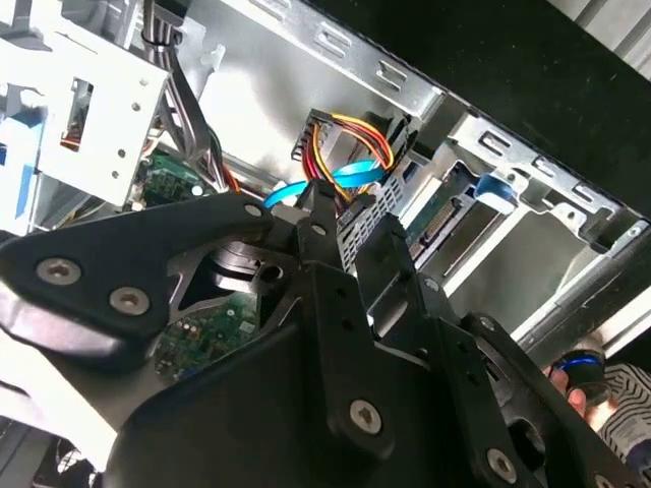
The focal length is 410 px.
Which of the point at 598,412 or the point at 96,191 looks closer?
the point at 96,191

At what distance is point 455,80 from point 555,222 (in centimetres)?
14.0

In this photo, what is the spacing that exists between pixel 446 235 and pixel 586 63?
85 mm

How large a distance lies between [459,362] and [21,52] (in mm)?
163

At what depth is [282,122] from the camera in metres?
0.311

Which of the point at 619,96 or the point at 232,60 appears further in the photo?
the point at 232,60

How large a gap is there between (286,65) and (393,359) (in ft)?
0.844

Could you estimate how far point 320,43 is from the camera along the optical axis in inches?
5.09

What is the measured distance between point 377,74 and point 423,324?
8.4cm

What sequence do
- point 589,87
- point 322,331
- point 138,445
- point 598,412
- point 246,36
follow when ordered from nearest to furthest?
point 138,445, point 322,331, point 589,87, point 246,36, point 598,412

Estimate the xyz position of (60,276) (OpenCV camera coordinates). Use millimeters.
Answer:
(-43, 6, 66)

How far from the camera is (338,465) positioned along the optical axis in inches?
2.36

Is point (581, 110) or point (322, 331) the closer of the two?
point (322, 331)

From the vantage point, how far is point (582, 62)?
12.8cm

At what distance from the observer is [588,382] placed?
1.365ft

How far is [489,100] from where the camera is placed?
0.439ft

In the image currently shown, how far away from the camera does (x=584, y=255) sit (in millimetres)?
188

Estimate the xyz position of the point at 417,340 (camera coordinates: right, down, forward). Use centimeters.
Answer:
(2.3, 2.4, 10.0)

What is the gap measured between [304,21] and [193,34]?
0.130 m

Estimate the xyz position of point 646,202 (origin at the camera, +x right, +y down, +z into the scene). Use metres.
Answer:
(0.125, -0.015, 0.155)

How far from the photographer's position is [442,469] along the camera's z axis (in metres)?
0.068

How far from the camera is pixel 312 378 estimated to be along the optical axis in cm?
7.0

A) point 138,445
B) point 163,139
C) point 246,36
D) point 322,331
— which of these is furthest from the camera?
point 163,139
